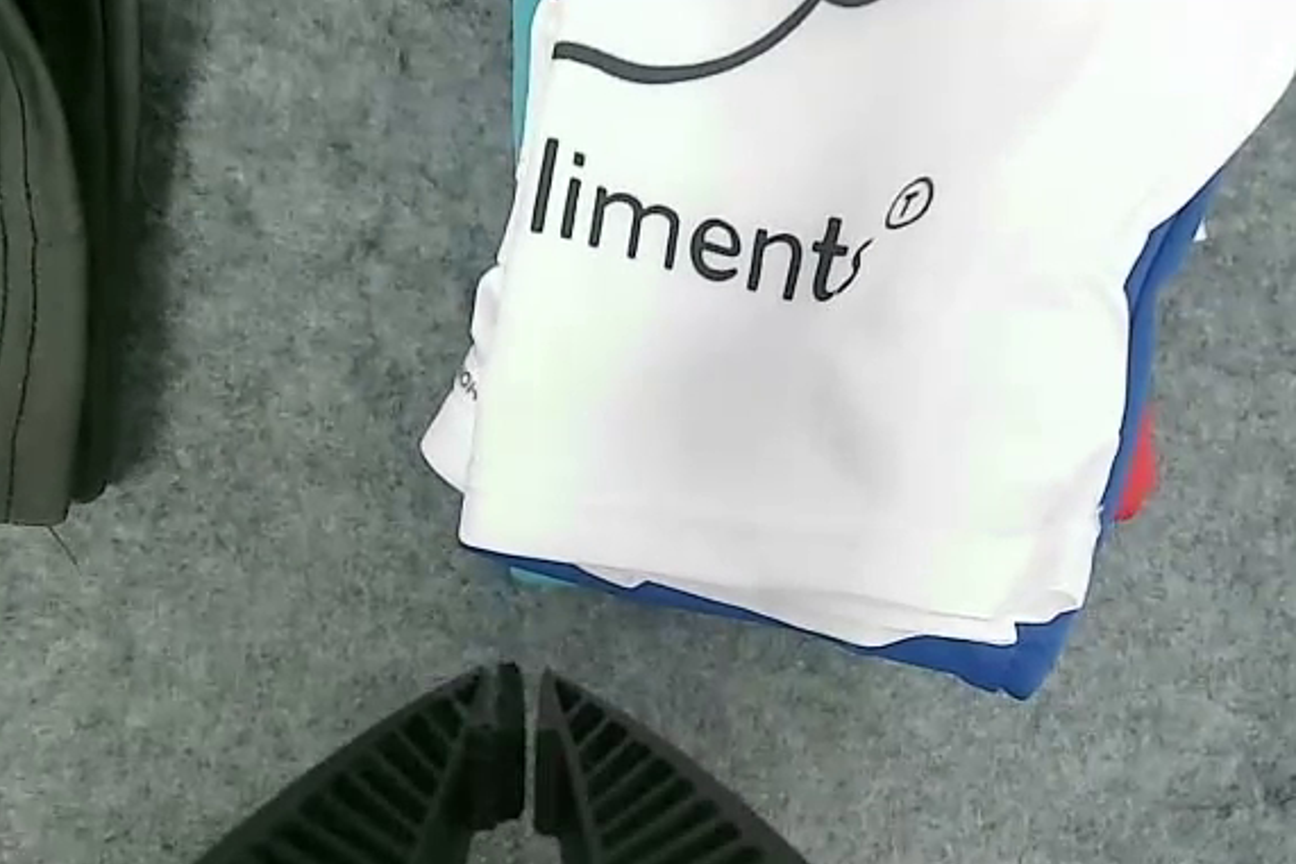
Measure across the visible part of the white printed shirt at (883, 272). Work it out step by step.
Physical size ~ 13.5 cm
Edge pixels: (516, 180), (1154, 341)
Size in the image = sqrt((1154 - 516)**2 + (341 - 180)**2) = 658 px
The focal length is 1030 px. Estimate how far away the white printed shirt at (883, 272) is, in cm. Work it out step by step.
Depth = focal length * physical size / size in the image = 1030 * 13.5 / 658 = 21.1 cm
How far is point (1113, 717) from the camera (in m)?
0.288
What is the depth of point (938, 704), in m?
0.281
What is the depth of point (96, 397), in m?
0.247
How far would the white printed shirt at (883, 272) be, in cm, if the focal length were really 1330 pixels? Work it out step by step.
Depth = focal length * physical size / size in the image = 1330 * 13.5 / 658 = 27.3 cm
